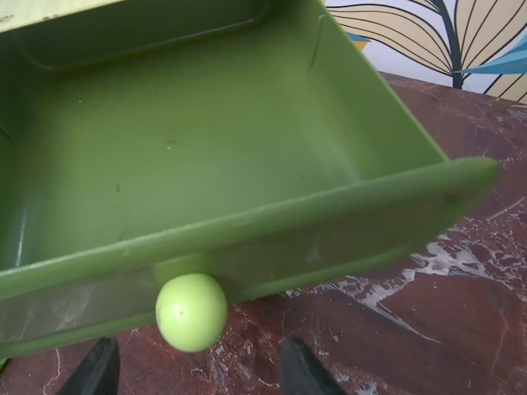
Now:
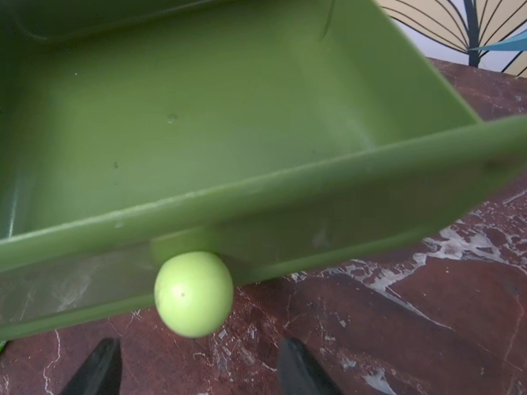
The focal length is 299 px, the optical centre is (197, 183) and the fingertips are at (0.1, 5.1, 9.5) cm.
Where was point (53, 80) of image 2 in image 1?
[58, 107]
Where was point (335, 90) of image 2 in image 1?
[320, 121]
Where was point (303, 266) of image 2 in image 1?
[291, 284]
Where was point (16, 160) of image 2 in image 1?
[25, 185]
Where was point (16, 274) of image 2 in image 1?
[28, 294]
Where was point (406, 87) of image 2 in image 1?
[379, 123]
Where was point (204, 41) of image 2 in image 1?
[200, 73]
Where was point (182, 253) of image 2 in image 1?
[181, 275]
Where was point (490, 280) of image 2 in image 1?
[475, 295]
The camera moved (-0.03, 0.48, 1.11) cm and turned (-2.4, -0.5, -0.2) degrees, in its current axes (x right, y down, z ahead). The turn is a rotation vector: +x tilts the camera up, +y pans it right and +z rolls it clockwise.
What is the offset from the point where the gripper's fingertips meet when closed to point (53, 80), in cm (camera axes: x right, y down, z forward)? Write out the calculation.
Match in image 1: (58, 107)
Lens distortion: small, but non-square pixels can throw off triangulation
Depth ≈ 18.9 cm
Right of the camera ≈ -9.1 cm
Down from the camera ≈ -6.0 cm
From the fingertips = (right, down, depth) - fingertips = (-9.1, -6.0, 18.9) - (0.1, 5.1, 9.5) = (-9.2, -11.1, 9.4) cm
Would the fingertips close on that exact spot? no
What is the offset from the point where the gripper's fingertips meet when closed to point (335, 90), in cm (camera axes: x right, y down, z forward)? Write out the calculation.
Match in image 1: (320, 121)
Lens distortion: small, but non-square pixels can throw off triangulation
Depth ≈ 14.7 cm
Right of the camera ≈ 6.8 cm
Down from the camera ≈ -4.2 cm
From the fingertips = (right, down, depth) - fingertips = (6.8, -4.2, 14.7) - (0.1, 5.1, 9.5) = (6.7, -9.3, 5.2) cm
Would the fingertips close on that exact spot? no
